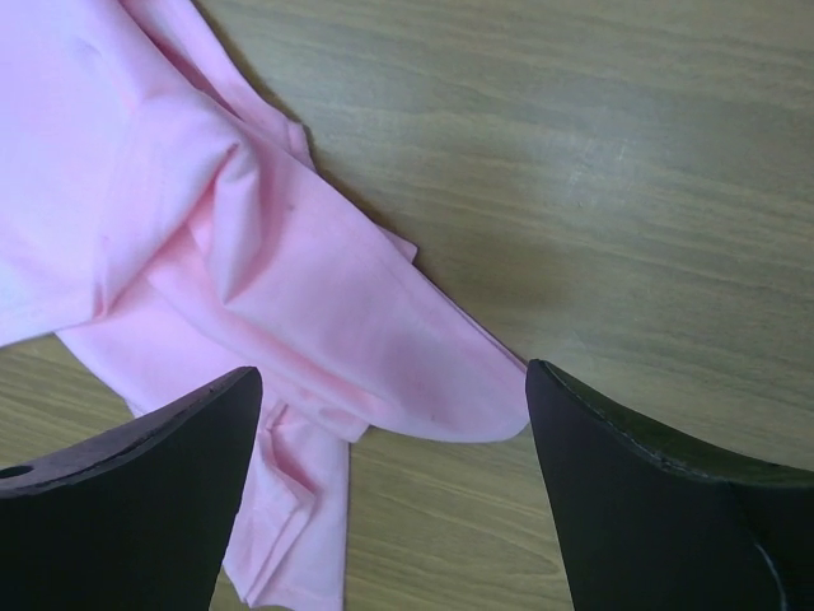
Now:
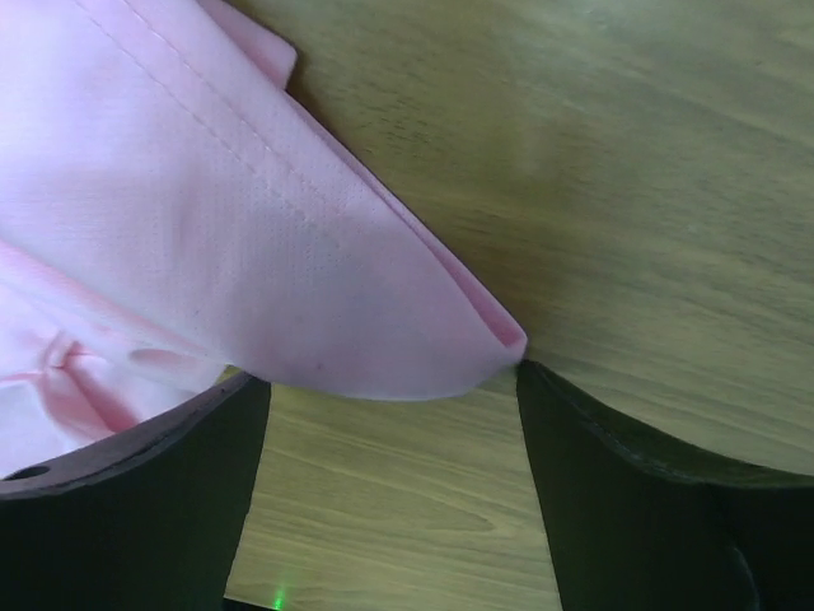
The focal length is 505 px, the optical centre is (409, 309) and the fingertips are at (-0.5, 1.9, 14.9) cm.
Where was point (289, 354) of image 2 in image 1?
[410, 408]
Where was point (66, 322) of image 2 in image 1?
[284, 391]
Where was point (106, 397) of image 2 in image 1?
[287, 454]
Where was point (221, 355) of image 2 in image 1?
[372, 408]
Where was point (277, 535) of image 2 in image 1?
[390, 586]
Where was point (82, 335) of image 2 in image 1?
[292, 400]
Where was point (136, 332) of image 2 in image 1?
[326, 393]
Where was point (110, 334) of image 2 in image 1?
[309, 396]
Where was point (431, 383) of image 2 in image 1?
[497, 429]
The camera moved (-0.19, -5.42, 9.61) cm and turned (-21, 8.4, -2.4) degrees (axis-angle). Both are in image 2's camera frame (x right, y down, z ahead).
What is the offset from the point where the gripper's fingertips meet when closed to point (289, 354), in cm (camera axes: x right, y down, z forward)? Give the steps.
Match in image 1: (410, 408)
Lens distortion: small
Without the rotation = (410, 408) rotated by (21, -8.4, 2.4) degrees = (335, 219)
Parallax in y = 219 - 354 = -135 px
Pixels from centre = 219 - 309 = -90 px
Depth = (focal length · move down - pixels from centre · move ahead) / parallax = (505 · (-5.42) - (-90) · 9.61) / (-135) = (-2737.1 - (-864.9)) / (-135) = -1872.2 / (-135) = 13.9 cm
Right of the camera = (x - centre x) · depth / focal length = (289 - 409) · 13.9 / 505 = -3.3 cm
Down from the camera = (y - centre y) · depth / focal length = (354 - 309) · 13.9 / 505 = 1.2 cm
Offset = (right, down, depth) - fingertips = (-3.3, 1.2, 13.9) - (-0.5, 1.9, 14.9) = (-2.8, -0.7, -1.0) cm
Is that point where the fingertips would close? maybe
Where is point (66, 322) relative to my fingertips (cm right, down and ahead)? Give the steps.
Match in image 1: (284, 391)
Lens distortion: small
Without the rotation = (284, 391) rotated by (21, -8.4, 2.4) degrees = (200, 195)
Parallax in x = 200 - 66 = 134 px
Pixels from centre = 200 - 409 = -209 px
Depth = (focal length · move right - pixels from centre · move ahead) / parallax = (505 · (-0.19) - (-209) · 9.61) / 134 = (-95.95 - (-2008.49)) / 134 = 1912.54 / 134 = 14.3 cm
Right of the camera ≈ -9.9 cm
Down from the camera ≈ 0.4 cm
Offset = (right, down, depth) - fingertips = (-9.9, 0.4, 14.3) - (-0.5, 1.9, 14.9) = (-9.4, -1.5, -0.6) cm
Is that point where the fingertips would close? no
